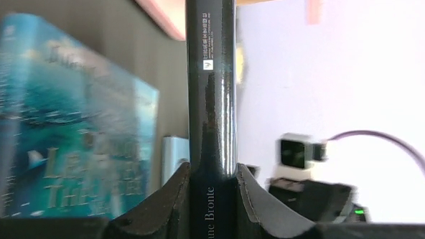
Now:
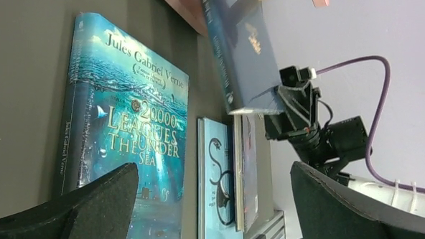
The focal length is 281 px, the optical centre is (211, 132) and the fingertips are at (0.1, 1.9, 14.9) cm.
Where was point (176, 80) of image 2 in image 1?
[142, 98]
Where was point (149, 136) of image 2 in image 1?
[105, 176]
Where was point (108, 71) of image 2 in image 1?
[50, 99]
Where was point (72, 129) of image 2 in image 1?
out of view
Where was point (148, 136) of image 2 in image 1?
[103, 176]
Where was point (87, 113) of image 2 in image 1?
[12, 165]
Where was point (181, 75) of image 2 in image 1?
[148, 91]
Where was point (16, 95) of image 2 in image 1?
out of view
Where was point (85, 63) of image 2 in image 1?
[13, 90]
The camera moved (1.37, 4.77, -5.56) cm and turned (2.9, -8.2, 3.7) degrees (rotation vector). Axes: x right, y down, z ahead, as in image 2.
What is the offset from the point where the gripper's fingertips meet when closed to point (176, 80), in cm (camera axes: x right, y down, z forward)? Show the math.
Match in image 1: (142, 98)
Lens distortion: small
Without the rotation = (142, 98) rotated by (-2.9, 8.2, -3.7) degrees = (182, 116)
Shift in y = 116 - 80 = 36 px
Pixels from centre = 116 - 132 = -16 px
Depth = (focal length × move down - pixels from centre × move ahead) / shift = (281 × 4.77 - (-16) × (-5.56)) / 36 = (1340.37 - 88.96) / 36 = 1251.41 / 36 = 34.8 cm
Right of the camera = (x - centre x) × depth / focal length = (176 - 211) × 34.8 / 281 = -4.3 cm
Down from the camera = (y - centre y) × depth / focal length = (80 - 132) × 34.8 / 281 = -6.4 cm
From the fingertips = (right, down, depth) - fingertips = (-4.3, -6.4, 34.8) - (0.1, 1.9, 14.9) = (-4.4, -8.3, 19.9) cm
Is that point where the fingertips would close? no
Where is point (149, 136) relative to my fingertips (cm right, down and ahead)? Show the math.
Match in image 1: (105, 176)
Lens distortion: small
Without the rotation = (105, 176) rotated by (-2.9, 8.2, -3.7) degrees = (151, 194)
Shift in y = 194 - 136 = 58 px
Pixels from centre = 194 - 132 = 62 px
Depth = (focal length × move down - pixels from centre × move ahead) / shift = (281 × 4.77 - 62 × (-5.56)) / 58 = (1340.37 - (-344.72)) / 58 = 1685.09 / 58 = 29.1 cm
Right of the camera = (x - centre x) × depth / focal length = (149 - 211) × 29.1 / 281 = -6.4 cm
Down from the camera = (y - centre y) × depth / focal length = (136 - 132) × 29.1 / 281 = 0.4 cm
From the fingertips = (right, down, depth) - fingertips = (-6.4, 0.4, 29.1) - (0.1, 1.9, 14.9) = (-6.5, -1.5, 14.2) cm
Is that point where the fingertips would close? no
